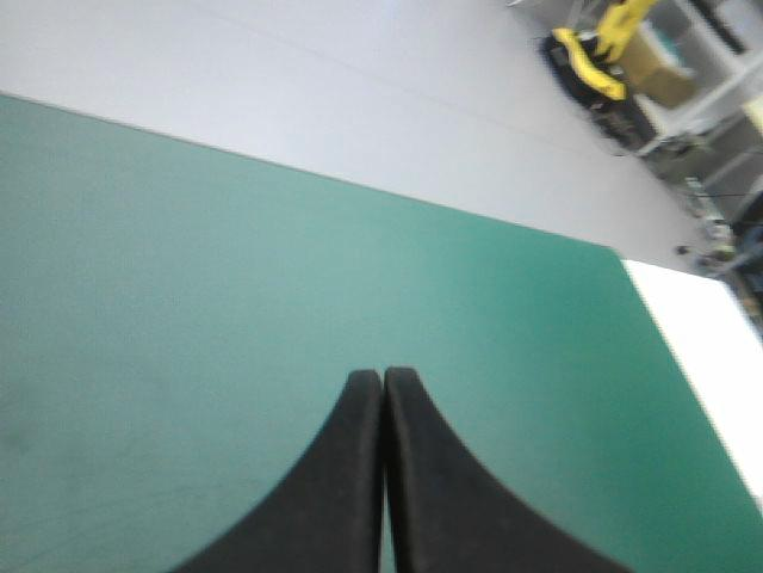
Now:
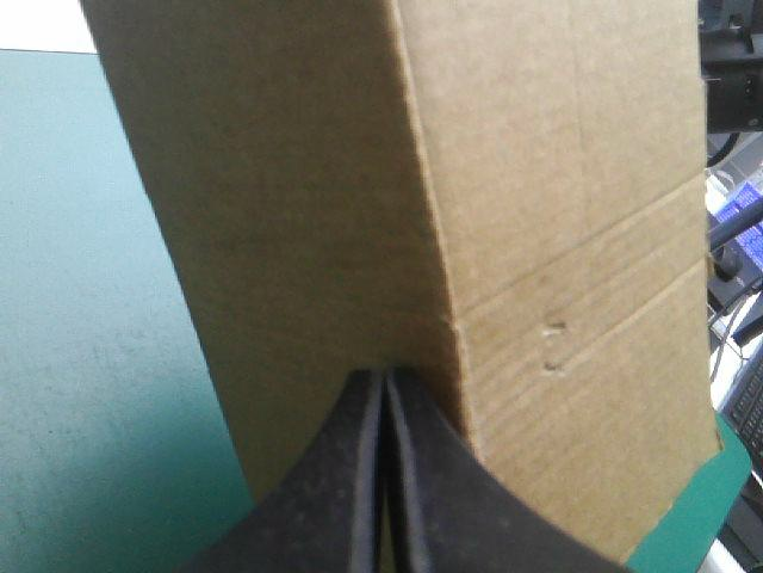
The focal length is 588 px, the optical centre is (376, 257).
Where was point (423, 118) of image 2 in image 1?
out of view
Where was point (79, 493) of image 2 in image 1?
out of view
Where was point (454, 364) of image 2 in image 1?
out of view
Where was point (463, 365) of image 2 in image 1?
out of view
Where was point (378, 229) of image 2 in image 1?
out of view
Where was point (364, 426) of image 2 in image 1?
on the gripper
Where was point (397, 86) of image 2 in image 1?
out of view
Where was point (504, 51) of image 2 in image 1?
out of view
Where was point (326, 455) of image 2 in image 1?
on the gripper
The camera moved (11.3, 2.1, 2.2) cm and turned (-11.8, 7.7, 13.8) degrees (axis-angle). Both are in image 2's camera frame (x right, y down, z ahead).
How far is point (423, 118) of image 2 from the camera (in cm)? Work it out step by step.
In image 1: out of view, so can't triangulate
Depth by eye ≈ 10.2 cm
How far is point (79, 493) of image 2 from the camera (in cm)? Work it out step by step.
In image 1: out of view, so can't triangulate
Depth by eye ≈ 37.1 cm
